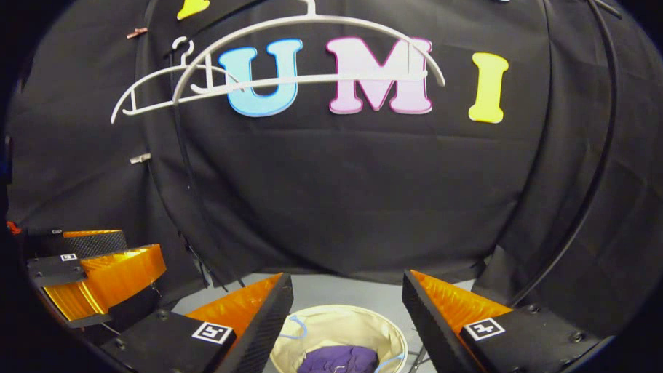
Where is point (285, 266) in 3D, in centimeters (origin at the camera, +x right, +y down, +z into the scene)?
(-27.0, 53.1, 127.8)

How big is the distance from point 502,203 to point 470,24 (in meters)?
0.862

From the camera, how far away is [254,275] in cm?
127.0

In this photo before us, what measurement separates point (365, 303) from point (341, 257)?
1.011 feet

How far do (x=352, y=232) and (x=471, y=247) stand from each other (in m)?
0.620

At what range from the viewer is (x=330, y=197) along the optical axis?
946 millimetres

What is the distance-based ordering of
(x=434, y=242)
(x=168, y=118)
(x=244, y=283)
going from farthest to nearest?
(x=244, y=283) → (x=434, y=242) → (x=168, y=118)

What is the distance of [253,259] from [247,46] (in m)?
1.181

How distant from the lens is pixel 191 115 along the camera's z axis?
0.797m

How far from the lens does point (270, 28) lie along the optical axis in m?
0.608

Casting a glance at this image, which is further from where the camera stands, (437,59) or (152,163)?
(152,163)

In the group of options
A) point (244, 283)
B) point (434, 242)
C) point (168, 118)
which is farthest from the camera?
point (244, 283)

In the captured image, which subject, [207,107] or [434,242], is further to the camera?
[434,242]

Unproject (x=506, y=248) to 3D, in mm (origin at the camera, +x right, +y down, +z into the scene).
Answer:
(831, 358, 862)

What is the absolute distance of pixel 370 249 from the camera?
1.059 metres

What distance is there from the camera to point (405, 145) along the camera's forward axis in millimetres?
783

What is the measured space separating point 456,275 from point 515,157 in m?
0.753

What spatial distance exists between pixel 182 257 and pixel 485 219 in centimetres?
161.1

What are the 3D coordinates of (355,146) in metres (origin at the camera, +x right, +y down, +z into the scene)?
(0.085, -0.161, 0.815)

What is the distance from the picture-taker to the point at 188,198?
96.4 cm

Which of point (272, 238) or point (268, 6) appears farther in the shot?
point (272, 238)

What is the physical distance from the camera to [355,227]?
1.006 m

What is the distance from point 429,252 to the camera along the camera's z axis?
103.3 cm
